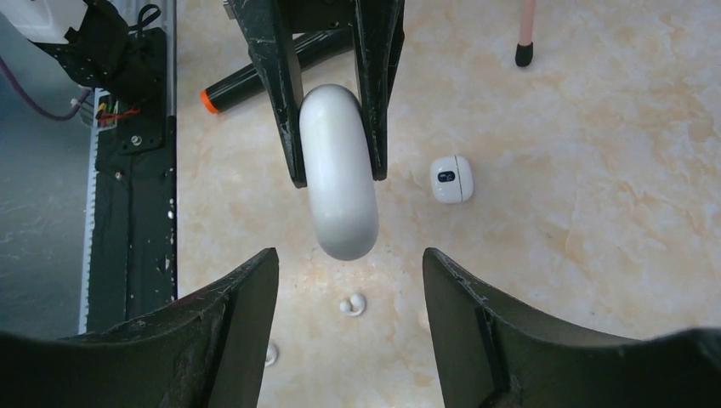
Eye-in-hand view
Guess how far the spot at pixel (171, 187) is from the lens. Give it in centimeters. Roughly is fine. 49 cm
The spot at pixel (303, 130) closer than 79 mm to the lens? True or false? false
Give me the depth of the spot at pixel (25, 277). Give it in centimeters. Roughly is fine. 48 cm
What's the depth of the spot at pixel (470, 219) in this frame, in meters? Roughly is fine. 0.41 m
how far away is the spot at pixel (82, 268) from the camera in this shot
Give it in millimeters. 473 mm
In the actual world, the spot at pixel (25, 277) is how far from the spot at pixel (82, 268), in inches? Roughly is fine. 3 in
